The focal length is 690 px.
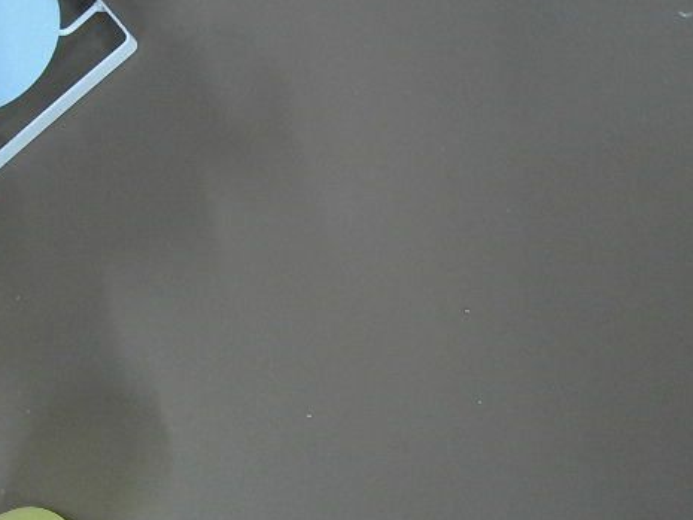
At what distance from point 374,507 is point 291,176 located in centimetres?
18.2

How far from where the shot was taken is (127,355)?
0.37 meters

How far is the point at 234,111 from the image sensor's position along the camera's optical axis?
374mm

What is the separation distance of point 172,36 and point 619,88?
9.65 inches

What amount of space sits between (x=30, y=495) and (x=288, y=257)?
187mm

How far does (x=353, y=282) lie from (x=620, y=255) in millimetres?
144

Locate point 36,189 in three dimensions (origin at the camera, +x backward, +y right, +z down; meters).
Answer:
(-0.374, -0.168, -0.038)

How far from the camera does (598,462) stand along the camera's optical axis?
0.37m

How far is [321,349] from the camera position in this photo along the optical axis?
373mm

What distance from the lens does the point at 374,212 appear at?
14.70 inches

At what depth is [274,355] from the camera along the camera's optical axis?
0.37 meters

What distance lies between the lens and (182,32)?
37.4 cm

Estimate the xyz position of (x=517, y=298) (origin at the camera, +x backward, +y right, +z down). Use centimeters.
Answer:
(-37.3, 9.2, 2.1)

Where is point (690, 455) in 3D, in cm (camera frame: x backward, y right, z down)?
(-37.3, 18.2, 10.3)

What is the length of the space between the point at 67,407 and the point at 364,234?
18.4 cm

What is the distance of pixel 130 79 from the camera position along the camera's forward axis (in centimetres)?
37.4

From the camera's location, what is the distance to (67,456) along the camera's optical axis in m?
0.37

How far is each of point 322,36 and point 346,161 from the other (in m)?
0.07
